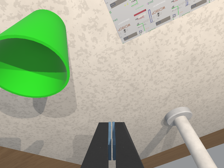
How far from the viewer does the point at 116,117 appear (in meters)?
0.451

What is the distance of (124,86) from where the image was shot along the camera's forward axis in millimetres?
358

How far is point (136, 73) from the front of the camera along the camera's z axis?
333 millimetres

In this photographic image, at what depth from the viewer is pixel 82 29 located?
242 millimetres

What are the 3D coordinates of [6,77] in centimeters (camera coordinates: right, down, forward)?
(-12.5, -0.8, 16.7)

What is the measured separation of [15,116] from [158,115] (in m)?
0.430

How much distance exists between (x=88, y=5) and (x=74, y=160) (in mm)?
653

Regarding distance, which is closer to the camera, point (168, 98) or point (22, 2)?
point (22, 2)

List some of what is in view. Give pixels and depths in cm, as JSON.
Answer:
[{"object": "cup", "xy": [33, 58], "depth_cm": 21.3}]

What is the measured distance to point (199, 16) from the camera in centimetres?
25.9

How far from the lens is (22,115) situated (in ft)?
1.225

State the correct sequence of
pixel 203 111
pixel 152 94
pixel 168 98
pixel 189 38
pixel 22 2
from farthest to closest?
pixel 203 111, pixel 168 98, pixel 152 94, pixel 189 38, pixel 22 2

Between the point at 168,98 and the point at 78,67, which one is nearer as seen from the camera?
the point at 78,67

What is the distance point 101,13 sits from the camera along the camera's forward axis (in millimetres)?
229

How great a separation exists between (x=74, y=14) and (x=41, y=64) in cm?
9.4

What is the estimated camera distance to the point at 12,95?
12.63 inches

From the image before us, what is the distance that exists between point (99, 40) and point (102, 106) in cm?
19.7

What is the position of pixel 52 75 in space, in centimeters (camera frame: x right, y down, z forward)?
(-8.4, -1.2, 19.9)
